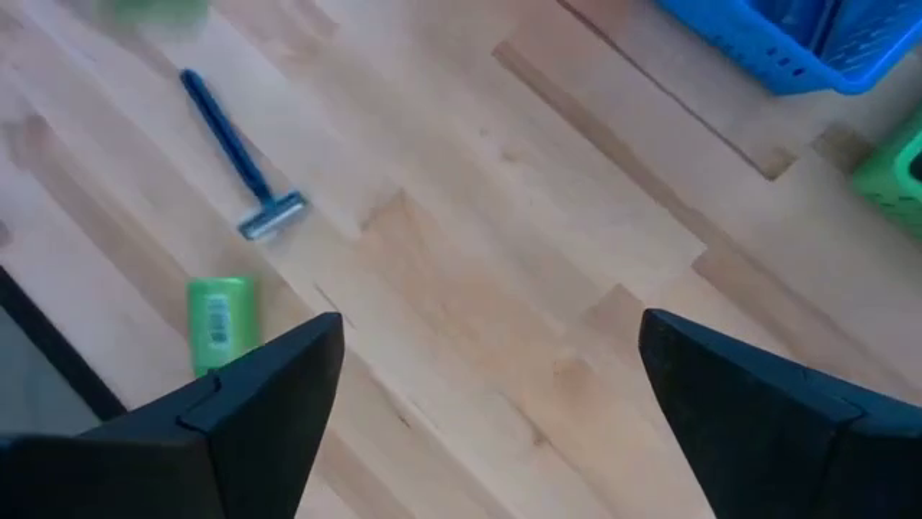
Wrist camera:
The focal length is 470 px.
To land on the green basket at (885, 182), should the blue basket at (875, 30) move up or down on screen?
down

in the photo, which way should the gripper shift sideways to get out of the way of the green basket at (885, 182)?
left

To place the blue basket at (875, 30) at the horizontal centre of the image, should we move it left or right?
left

